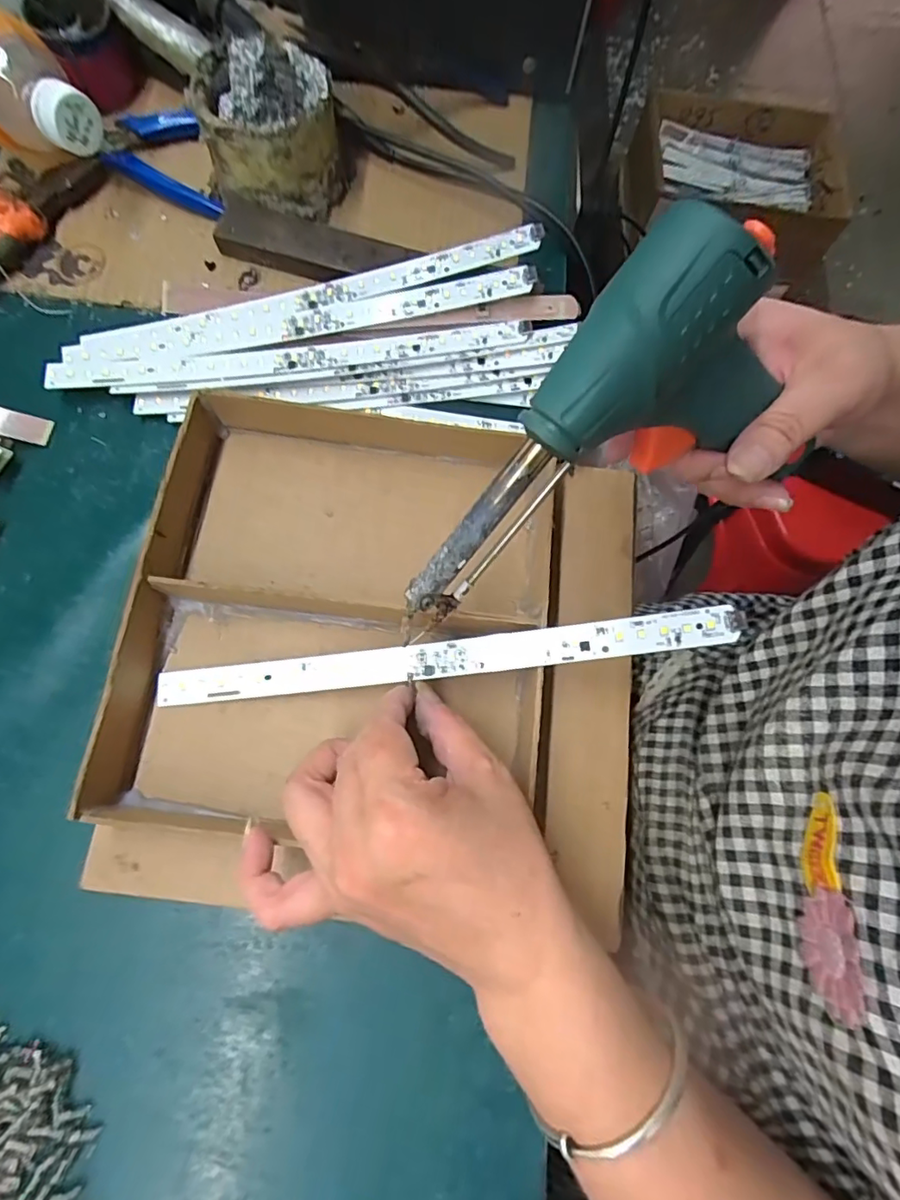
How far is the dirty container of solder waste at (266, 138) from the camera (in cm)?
34.0
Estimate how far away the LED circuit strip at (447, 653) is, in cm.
26.9
